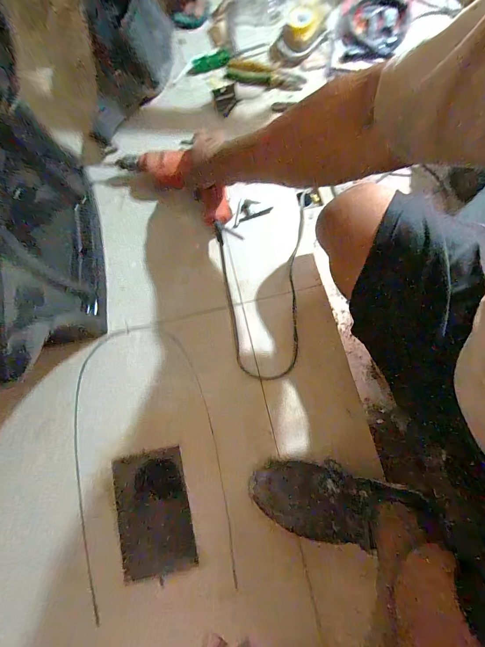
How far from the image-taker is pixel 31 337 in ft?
1.776

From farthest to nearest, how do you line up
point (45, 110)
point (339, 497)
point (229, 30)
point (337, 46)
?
point (229, 30) > point (337, 46) > point (45, 110) > point (339, 497)

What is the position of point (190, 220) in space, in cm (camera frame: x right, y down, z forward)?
(-11.1, -21.6, 61.7)

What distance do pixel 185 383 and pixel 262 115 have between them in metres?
0.643

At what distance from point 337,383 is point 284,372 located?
98 mm

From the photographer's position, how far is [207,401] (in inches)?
21.77

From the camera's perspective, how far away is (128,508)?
0.503 metres

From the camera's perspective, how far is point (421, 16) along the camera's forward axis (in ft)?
2.432

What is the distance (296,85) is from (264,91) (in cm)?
7.9

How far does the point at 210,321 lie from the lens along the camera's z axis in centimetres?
57.4

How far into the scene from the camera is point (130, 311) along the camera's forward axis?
592 millimetres

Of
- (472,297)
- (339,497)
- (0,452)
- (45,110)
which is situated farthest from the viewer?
(45,110)

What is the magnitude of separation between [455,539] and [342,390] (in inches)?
9.32

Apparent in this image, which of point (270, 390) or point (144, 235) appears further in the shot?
point (144, 235)

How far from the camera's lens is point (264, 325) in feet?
1.887

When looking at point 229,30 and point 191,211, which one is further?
point 229,30

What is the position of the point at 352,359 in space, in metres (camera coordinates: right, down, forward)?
(0.250, 0.082, 0.668)

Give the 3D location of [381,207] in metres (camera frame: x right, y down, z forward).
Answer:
(0.217, -0.181, 0.457)

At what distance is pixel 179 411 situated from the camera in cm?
55.2

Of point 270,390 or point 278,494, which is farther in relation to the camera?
point 270,390

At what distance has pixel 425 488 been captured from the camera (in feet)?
1.309

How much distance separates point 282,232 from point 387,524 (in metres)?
0.531

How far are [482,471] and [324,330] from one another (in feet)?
0.985
